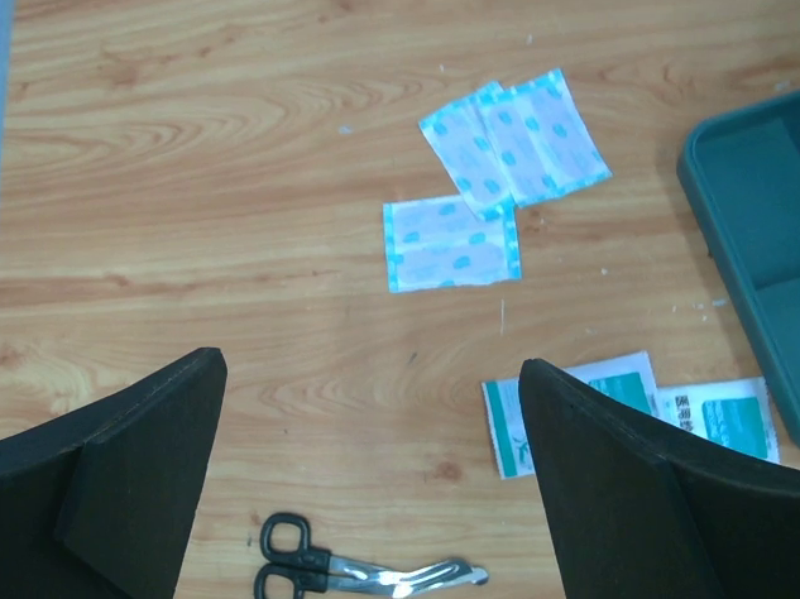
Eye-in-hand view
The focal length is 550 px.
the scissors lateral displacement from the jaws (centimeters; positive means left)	+3.2
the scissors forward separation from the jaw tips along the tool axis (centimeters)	0.6
